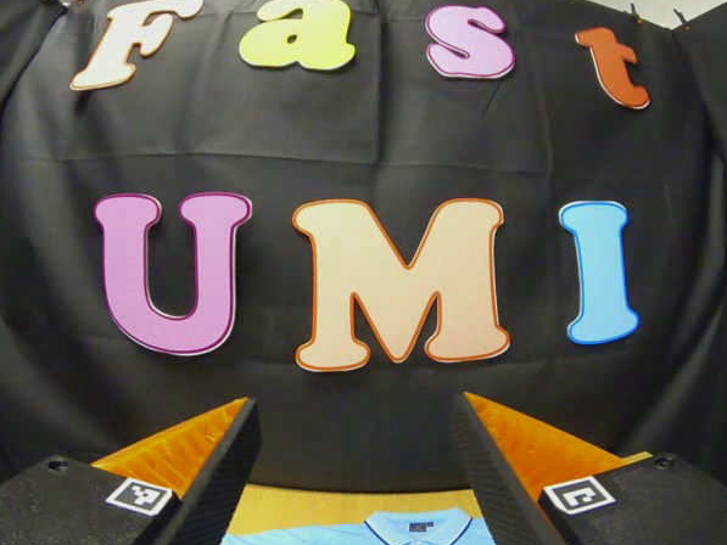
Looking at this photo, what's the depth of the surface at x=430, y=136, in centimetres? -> Roughly 60.4 centimetres from the viewpoint.
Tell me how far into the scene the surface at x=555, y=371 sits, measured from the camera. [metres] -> I'd say 0.572 metres.
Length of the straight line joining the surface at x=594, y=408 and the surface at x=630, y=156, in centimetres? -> They're about 53.3 centimetres apart.
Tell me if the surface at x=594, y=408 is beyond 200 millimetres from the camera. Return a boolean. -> true
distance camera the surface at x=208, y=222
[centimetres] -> Estimated at 56.0 centimetres.
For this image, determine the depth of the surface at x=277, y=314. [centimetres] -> It's 57.4 centimetres away.
